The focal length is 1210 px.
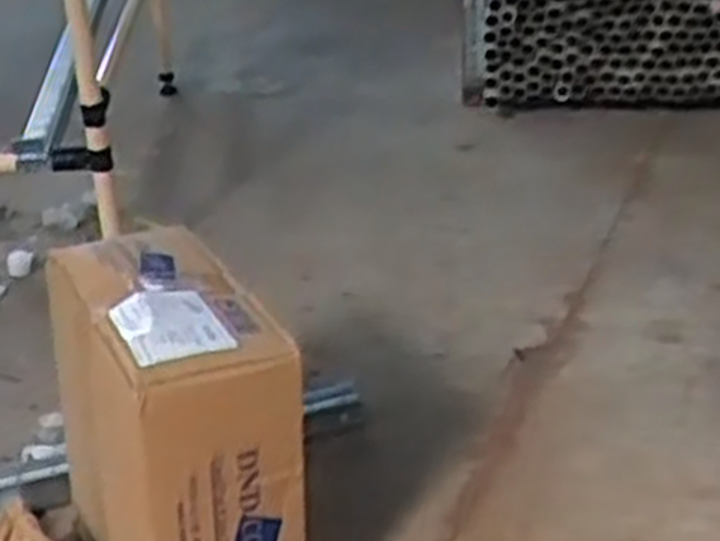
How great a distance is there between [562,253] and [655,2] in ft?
2.197

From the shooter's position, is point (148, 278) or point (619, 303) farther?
point (619, 303)

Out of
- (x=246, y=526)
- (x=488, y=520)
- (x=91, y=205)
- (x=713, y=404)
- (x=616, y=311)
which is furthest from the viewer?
(x=91, y=205)

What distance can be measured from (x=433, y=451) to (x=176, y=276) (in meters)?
0.442

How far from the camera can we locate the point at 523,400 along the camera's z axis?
1.401 m

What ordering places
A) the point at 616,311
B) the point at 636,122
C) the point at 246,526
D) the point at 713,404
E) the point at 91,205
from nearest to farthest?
1. the point at 246,526
2. the point at 713,404
3. the point at 616,311
4. the point at 91,205
5. the point at 636,122

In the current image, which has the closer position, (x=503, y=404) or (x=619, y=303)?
(x=503, y=404)

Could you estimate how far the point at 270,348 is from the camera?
0.930m

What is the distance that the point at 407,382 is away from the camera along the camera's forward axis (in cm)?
142.0

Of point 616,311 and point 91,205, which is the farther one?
point 91,205

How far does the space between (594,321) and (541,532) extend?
1.415 feet

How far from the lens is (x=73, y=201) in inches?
71.98

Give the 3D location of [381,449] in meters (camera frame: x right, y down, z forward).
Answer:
(0.024, 0.197, 1.321)

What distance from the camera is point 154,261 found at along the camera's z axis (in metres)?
1.040

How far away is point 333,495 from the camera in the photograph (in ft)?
4.206

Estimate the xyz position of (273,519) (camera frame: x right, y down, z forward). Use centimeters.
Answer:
(-7.1, 20.4, 97.9)

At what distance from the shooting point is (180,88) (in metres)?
2.412

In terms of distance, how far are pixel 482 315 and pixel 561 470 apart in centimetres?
32.8

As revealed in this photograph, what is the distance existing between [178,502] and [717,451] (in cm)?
65.4

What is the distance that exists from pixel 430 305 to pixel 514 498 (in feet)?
1.374

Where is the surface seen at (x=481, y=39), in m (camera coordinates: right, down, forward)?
(0.218, -0.414, 2.197)

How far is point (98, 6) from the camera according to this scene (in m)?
2.264

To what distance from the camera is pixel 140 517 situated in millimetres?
941
